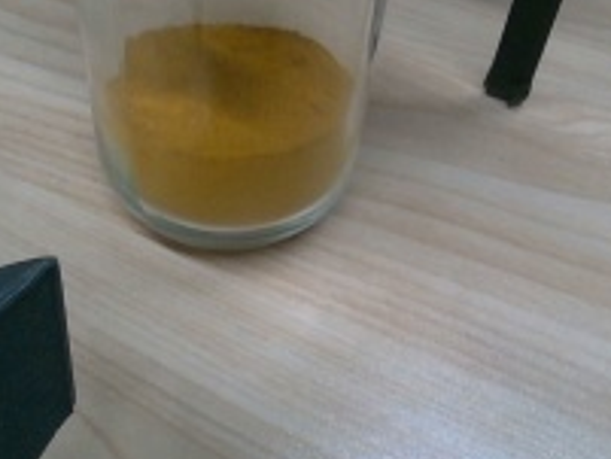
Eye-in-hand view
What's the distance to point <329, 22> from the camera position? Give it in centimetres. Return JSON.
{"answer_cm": 12.6}

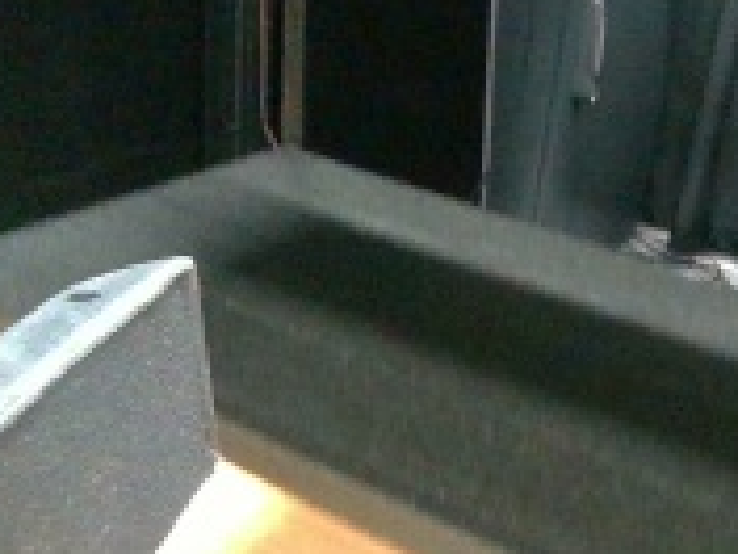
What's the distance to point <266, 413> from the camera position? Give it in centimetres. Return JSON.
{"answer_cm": 41.2}

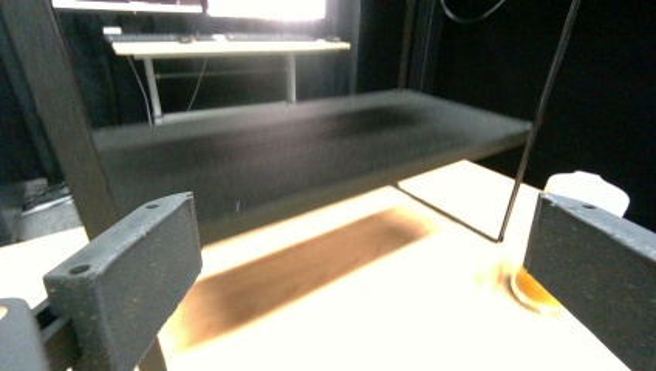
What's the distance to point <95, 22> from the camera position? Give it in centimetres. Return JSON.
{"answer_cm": 149.2}

